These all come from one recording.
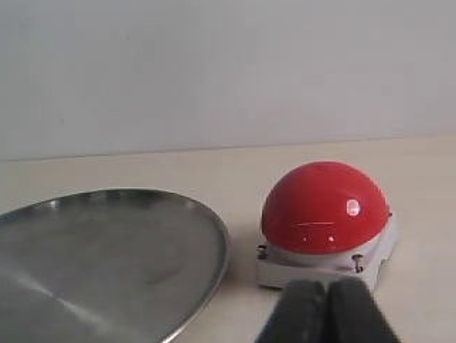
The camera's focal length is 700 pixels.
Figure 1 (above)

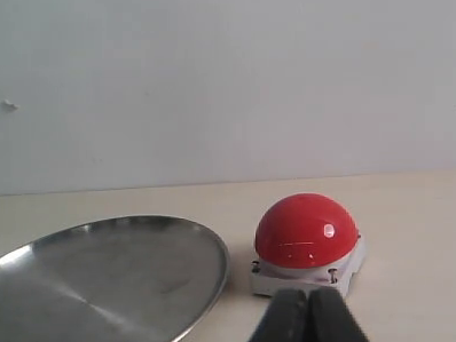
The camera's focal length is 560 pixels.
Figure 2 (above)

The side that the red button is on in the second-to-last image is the right.
